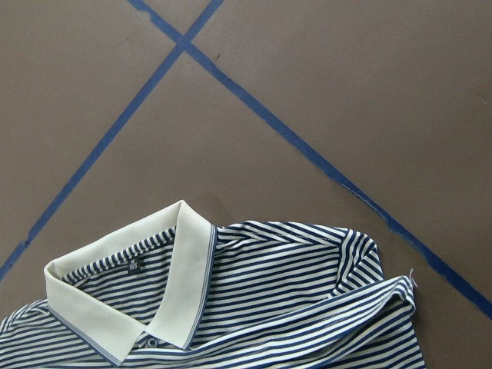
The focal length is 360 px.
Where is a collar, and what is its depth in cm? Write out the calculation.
Position in the image: (110, 330)
Opposite edges: (115, 231), (167, 341)
Span in the image = √((167 - 115)² + (341 - 231)²) = 122 px
True span ≈ 11.3 cm
Depth = focal length · true span / span in the image = 360 · 11.3 / 122 = 33.3 cm
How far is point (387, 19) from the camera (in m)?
0.306
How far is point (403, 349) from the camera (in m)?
0.285
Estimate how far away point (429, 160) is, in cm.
29.2
